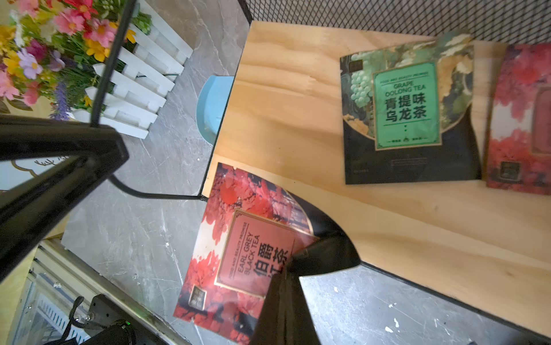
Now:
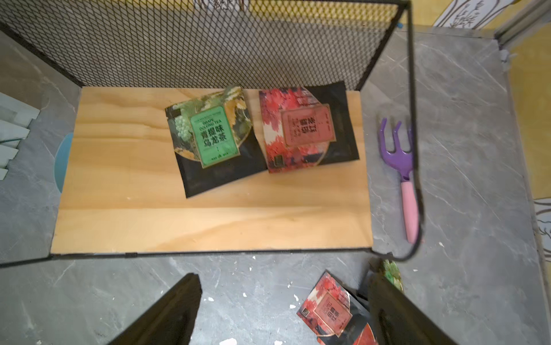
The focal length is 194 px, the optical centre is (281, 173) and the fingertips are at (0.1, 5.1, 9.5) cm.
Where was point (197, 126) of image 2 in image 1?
[383, 89]
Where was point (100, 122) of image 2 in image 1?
[263, 66]
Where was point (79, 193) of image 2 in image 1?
[232, 141]
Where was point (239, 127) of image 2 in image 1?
[453, 102]
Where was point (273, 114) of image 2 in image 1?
[521, 91]
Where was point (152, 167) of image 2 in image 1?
[310, 132]
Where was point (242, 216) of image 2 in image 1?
[420, 235]
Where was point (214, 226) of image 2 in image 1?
[376, 232]
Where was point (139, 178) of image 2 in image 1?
[294, 143]
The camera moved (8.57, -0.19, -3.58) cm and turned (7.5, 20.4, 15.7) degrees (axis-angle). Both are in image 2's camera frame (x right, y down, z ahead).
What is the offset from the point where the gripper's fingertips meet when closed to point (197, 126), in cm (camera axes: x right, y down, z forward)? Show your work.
Same point in image 1: (383, 89)
Lens distortion: small
With the camera's turn undone = (383, 89) rotated by (-7.5, -20.4, -15.7) degrees = (285, 111)
Parallax in x = 285 - 197 = 88 px
Pixels from centre = 285 - 281 = 4 px
Depth = (focal length · move right - pixels from centre · move ahead) / parallax = (194 · 8.57 - 4 · (-3.58)) / 88 = (1662.58 - (-14.32)) / 88 = 1676.9 / 88 = 19.1 cm
Right of the camera ≈ -8.2 cm
Down from the camera ≈ -4.3 cm
Offset = (right, down, depth) - fingertips = (-8.2, -4.3, 19.1) - (0.1, 5.1, 9.5) = (-8.3, -9.4, 9.6) cm
Between the fingers? no
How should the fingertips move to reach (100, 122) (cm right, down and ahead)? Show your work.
Same point in image 1: (263, 66)
Lens distortion: small
With the camera's turn undone = (263, 66) rotated by (-7.5, -20.4, -15.7) degrees = (164, 105)
Parallax in x = 164 - 100 = 64 px
Pixels from centre = 164 - 281 = -117 px
Depth = (focal length · move right - pixels from centre · move ahead) / parallax = (194 · 8.57 - (-117) · (-3.58)) / 64 = (1662.58 - 418.86) / 64 = 1243.72 / 64 = 19.4 cm
Right of the camera ≈ -18.2 cm
Down from the camera ≈ -4.7 cm
Offset = (right, down, depth) - fingertips = (-18.2, -4.7, 19.4) - (0.1, 5.1, 9.5) = (-18.3, -9.8, 9.9) cm
Between the fingers? no
